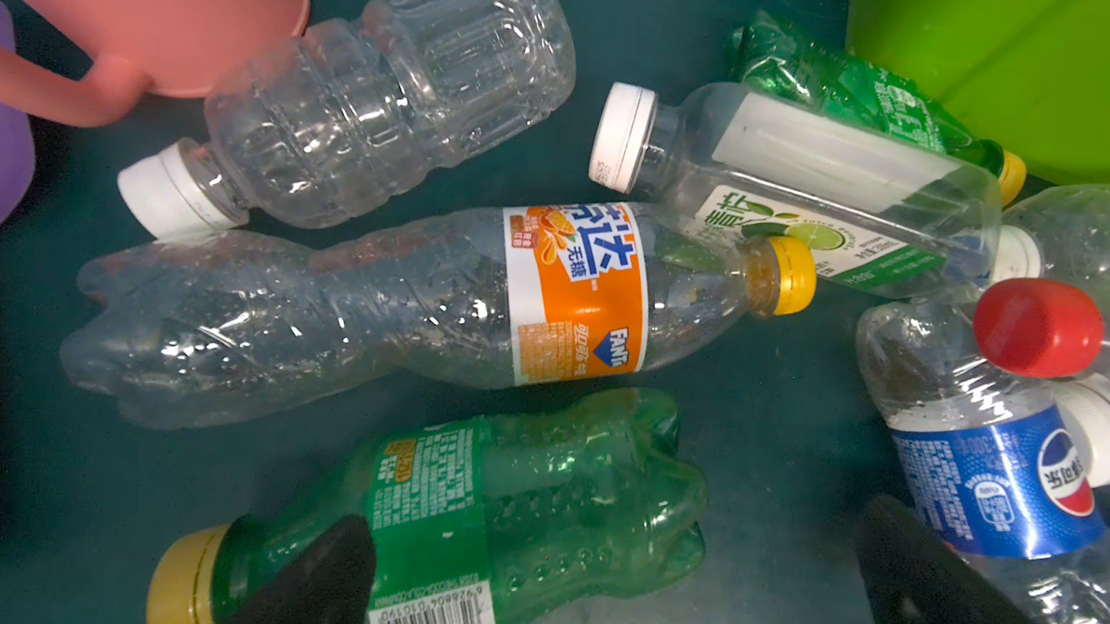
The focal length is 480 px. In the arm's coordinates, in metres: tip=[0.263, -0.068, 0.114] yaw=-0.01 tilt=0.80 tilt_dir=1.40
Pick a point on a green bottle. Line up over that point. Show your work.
Green bottle: at (525, 513)
Where the gripper would land: (574, 492)
Error right in the image ≈ -0.014 m
Error up in the image ≈ -0.004 m
Image right, in the arm's axes = (cos(yaw), sin(yaw)) = (cos(-0.01), sin(-0.01)) = (1.000, -0.010)
Image up, in the arm's axes = (-sin(yaw), cos(yaw)) = (0.010, 1.000)
Move = error right × image right + error up × image up = -0.014 × (1.000, -0.010) + (-0.004) × (0.010, 1.000) = (-0.014, -0.004) m
New position = tip + move = (0.263, -0.068) + (-0.014, -0.004) = (0.249, -0.072) m
Distance to move = √((-0.014)² + (-0.004)²) = 0.015 m
Lined up before the move (within 0.02 m)? 0.015 < 0.02, so yes
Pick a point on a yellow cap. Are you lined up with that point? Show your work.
Yellow cap: at (182, 581)
Where the gripper would land: (574, 492)
Error right in the image ≈ -0.108 m
Error up in the image ≈ -0.020 m
Image right, in the arm's axes = (cos(yaw), sin(yaw)) = (cos(-0.01), sin(-0.01)) = (1.000, -0.010)
Image up, in the arm's axes = (-sin(yaw), cos(yaw)) = (0.010, 1.000)
Move = error right × image right + error up × image up = -0.108 × (1.000, -0.010) + (-0.020) × (0.010, 1.000) = (-0.108, -0.019) m
New position = tip + move = (0.263, -0.068) + (-0.108, -0.019) = (0.155, -0.087) m
Distance to move = √((-0.108)² + (-0.019)²) = 0.110 m
Lined up (within 0.02 m)? 0.110 ≥ 0.02, so no
